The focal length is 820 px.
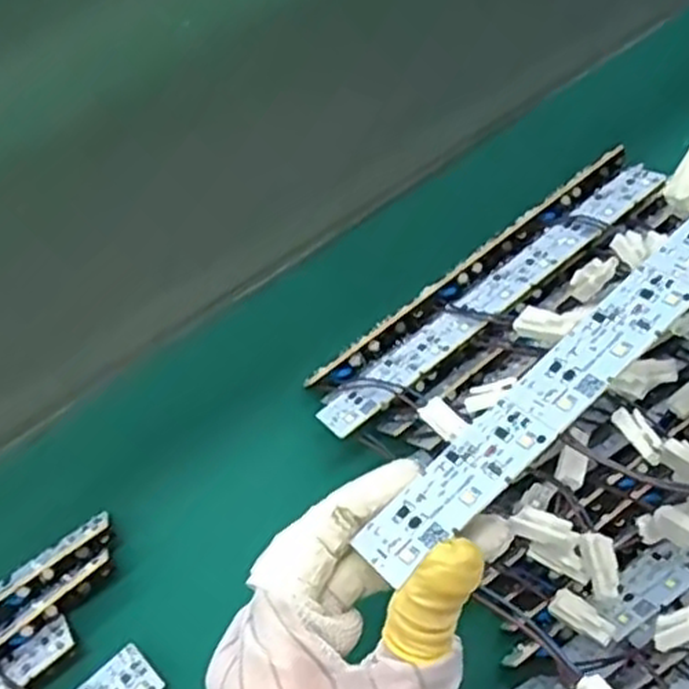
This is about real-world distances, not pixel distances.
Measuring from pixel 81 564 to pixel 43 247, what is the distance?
25.6 cm

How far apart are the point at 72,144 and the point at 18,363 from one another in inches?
5.48

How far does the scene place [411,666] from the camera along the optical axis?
214mm

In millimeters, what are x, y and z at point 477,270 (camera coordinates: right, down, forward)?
(64, -34, 392)

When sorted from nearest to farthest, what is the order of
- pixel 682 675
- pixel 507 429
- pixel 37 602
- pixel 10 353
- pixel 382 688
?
pixel 382 688, pixel 507 429, pixel 682 675, pixel 37 602, pixel 10 353

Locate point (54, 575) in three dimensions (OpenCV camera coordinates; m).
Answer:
(-0.121, 0.098, 0.350)

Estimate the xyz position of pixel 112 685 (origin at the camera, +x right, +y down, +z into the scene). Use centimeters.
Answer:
(-9.4, 13.9, 33.0)

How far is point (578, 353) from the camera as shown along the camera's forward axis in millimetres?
246

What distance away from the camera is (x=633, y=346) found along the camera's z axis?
24.1 centimetres

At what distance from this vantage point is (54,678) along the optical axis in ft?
1.090

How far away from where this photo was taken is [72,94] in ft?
1.735

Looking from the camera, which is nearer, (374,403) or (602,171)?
(374,403)

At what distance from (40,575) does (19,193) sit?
27.1cm

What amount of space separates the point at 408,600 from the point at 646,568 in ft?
0.466

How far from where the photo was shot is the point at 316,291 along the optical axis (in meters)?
0.505

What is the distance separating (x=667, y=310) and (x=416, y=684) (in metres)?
0.133

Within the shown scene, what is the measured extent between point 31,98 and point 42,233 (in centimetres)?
7.8

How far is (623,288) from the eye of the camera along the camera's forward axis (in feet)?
0.843

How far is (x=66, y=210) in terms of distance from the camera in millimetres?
537

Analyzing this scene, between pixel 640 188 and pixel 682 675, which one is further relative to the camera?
pixel 640 188

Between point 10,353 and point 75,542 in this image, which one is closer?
point 75,542

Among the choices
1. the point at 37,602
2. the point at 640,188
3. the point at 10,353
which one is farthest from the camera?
the point at 10,353

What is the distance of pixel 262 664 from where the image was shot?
0.212 metres
